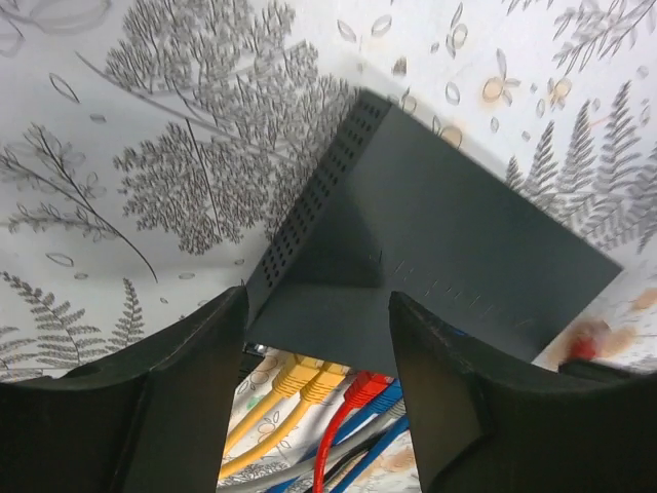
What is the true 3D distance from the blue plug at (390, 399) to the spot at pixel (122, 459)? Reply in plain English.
17.1 cm or so.

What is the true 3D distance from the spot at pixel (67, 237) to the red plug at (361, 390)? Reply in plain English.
14.7 cm or so.

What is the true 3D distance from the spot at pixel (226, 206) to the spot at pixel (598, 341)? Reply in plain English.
27.2 cm or so.

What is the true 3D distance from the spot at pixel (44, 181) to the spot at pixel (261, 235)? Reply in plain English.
7.4 cm or so.

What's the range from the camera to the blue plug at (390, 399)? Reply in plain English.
21.2 cm or so.

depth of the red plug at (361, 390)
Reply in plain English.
I'd estimate 20.3 cm.

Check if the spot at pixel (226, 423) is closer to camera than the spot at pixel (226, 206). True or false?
True.

